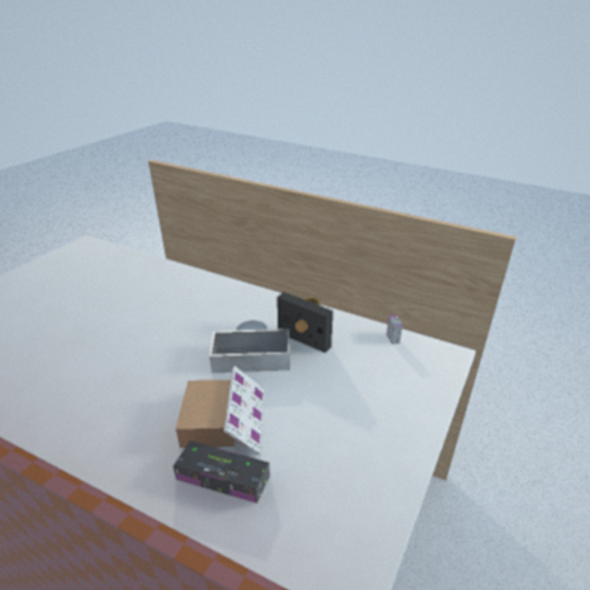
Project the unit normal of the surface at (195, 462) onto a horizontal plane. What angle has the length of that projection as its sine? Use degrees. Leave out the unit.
0
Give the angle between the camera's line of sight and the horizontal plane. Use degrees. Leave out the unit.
33
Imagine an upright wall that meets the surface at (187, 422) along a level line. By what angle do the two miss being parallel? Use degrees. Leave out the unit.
88
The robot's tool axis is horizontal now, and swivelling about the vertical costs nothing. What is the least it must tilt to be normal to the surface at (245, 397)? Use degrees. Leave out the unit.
40
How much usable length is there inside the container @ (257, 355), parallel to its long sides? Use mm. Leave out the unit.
167
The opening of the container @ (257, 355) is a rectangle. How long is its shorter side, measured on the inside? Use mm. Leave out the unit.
82
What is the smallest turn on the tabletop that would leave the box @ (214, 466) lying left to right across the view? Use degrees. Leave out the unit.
20
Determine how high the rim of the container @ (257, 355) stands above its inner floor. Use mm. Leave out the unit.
46
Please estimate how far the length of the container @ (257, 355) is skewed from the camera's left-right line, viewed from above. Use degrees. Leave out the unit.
2
